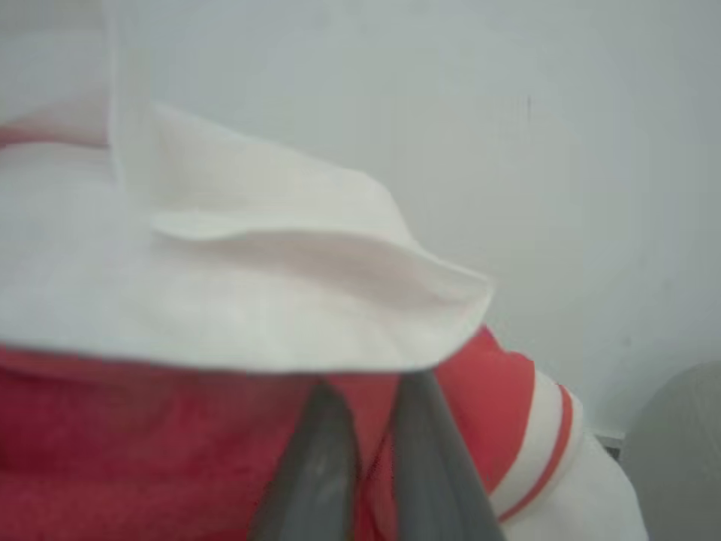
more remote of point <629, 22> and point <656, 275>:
Point <656, 275>
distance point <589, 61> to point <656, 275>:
0.28 metres
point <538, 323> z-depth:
0.54 metres
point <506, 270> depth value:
0.54 metres
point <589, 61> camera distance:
0.41 metres
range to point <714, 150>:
0.37 metres
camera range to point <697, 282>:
0.42 metres
